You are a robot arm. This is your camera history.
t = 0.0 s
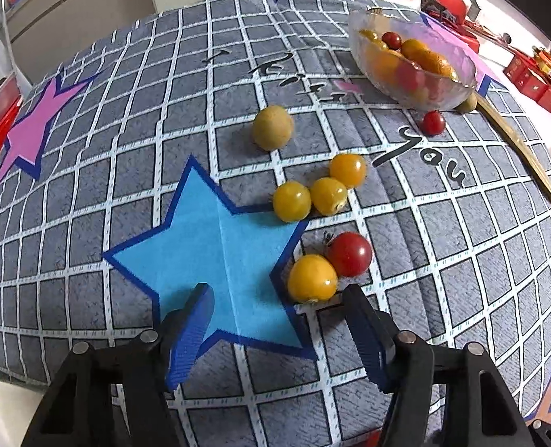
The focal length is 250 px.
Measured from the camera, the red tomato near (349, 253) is 11.3 cm away.
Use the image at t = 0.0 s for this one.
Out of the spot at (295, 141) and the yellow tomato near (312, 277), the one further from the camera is the spot at (295, 141).
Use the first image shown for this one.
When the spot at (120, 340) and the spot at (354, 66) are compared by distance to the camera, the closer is the spot at (120, 340).
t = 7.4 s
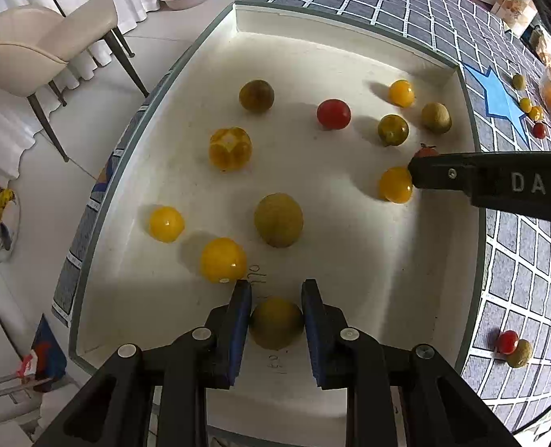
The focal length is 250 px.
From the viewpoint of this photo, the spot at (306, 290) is 10.8 cm away.
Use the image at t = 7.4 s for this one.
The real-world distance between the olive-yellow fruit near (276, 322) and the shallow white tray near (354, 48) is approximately 22.4 cm.
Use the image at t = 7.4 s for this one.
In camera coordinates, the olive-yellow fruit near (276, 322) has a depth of 10.5 cm.
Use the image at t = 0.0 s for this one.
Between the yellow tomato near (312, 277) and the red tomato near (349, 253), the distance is 2.2 cm.
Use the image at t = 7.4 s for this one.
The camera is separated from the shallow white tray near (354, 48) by 17.4 cm.
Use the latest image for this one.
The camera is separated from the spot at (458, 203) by 13.6 cm.
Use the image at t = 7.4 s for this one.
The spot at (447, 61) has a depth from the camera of 14.4 cm.
